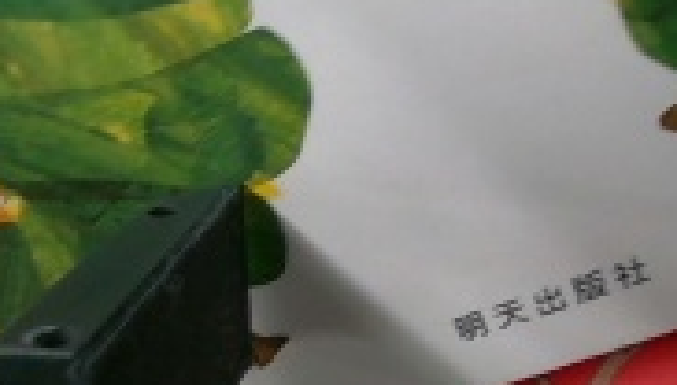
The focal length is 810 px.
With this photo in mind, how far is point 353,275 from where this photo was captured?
9.7 cm

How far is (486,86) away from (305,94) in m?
0.020

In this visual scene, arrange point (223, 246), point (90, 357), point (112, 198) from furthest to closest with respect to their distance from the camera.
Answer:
point (112, 198) > point (223, 246) > point (90, 357)

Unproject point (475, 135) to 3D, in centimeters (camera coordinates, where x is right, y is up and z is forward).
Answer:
(1.6, 0.6, 8.9)

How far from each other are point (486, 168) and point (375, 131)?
0.52 inches

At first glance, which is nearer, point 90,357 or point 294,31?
point 90,357

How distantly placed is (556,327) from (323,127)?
41mm

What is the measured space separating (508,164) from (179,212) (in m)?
0.036

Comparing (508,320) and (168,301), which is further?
(508,320)

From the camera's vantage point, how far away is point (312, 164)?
0.094m

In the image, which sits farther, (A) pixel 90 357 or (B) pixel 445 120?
(B) pixel 445 120

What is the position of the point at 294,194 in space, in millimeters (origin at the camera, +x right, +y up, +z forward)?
(-5, 0, 96)

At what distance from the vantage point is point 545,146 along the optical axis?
8.8 centimetres

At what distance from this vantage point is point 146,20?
0.106 m

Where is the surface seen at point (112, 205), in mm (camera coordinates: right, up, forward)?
(-29, -2, 113)

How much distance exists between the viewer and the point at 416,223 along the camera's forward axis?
0.306ft

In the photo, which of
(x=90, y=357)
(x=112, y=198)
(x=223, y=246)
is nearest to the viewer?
(x=90, y=357)

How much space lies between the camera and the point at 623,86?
8.4cm

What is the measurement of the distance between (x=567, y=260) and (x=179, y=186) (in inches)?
1.85

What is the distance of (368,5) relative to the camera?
8.8cm

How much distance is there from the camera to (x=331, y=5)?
0.292ft

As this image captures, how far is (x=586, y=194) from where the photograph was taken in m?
0.088
